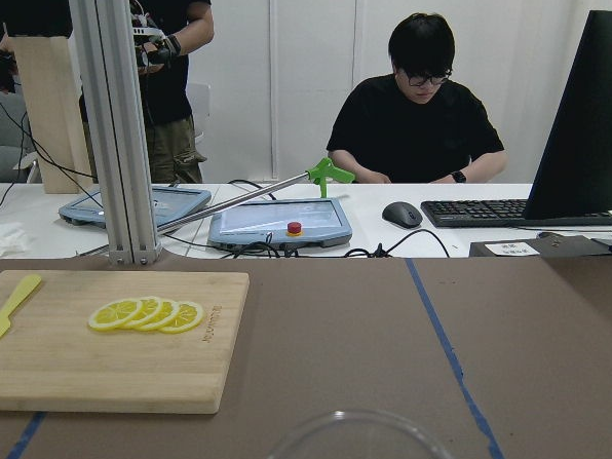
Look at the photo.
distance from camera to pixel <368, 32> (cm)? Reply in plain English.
The z-distance from the camera to pixel <368, 32> is 239.4 centimeters.

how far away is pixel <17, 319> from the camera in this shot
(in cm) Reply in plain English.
The estimated depth of pixel <17, 319> from the camera is 53.3 centimeters.

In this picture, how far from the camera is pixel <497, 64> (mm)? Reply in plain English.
Along the camera's viewing axis, pixel <497, 64> is 2484 millimeters out.

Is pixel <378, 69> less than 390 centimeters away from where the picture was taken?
Yep.

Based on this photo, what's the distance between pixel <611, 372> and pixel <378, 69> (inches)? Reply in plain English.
The distance separating pixel <611, 372> and pixel <378, 69> is roughly 87.1 inches.

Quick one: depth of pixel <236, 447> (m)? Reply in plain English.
From where the picture was taken, pixel <236, 447> is about 0.395 meters away.

